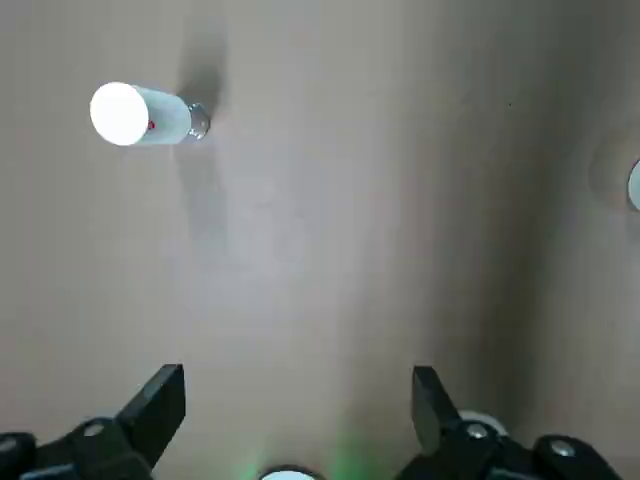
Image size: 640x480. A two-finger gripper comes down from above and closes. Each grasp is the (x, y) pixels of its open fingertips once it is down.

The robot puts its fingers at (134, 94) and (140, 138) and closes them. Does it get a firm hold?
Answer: No

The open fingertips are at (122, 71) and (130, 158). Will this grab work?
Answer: Yes

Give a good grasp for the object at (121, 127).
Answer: [[134, 76], [136, 154]]

